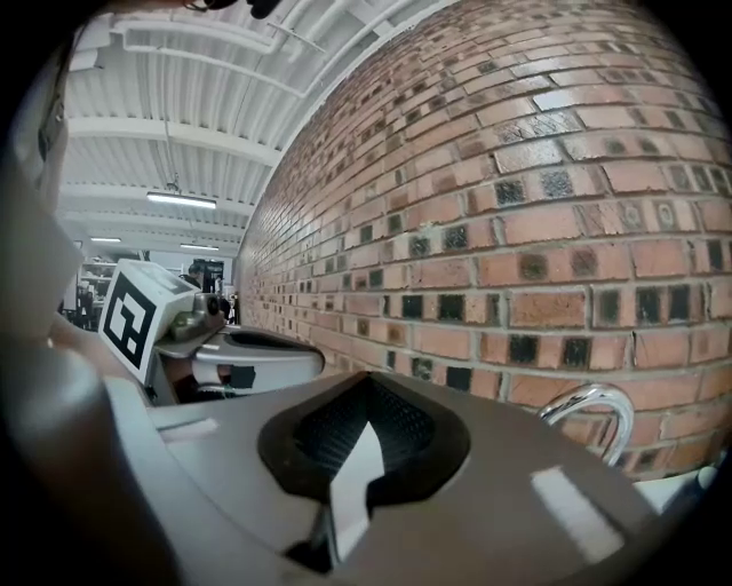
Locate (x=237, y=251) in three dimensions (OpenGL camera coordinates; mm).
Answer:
(-3616, 1058, -4032)

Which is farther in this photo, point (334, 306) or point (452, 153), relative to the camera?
point (334, 306)

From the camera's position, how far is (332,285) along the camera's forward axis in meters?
0.54

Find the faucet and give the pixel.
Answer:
(623, 418)

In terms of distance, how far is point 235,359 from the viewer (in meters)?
0.10

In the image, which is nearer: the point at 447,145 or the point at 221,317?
the point at 221,317

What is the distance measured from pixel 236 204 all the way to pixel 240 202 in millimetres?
111

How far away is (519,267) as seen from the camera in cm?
20.4

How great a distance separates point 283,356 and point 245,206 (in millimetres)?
4029

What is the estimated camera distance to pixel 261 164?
75.92 inches

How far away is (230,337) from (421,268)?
31.0 centimetres

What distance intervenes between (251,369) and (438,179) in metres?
0.40

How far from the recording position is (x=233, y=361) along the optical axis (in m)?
0.10

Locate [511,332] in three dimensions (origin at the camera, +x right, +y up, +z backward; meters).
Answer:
(0.211, -0.063, -0.208)

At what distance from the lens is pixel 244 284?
99.92 inches

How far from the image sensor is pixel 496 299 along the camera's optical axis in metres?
0.23

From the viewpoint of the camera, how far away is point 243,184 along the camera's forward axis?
228.3 centimetres

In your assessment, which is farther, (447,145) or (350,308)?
(350,308)
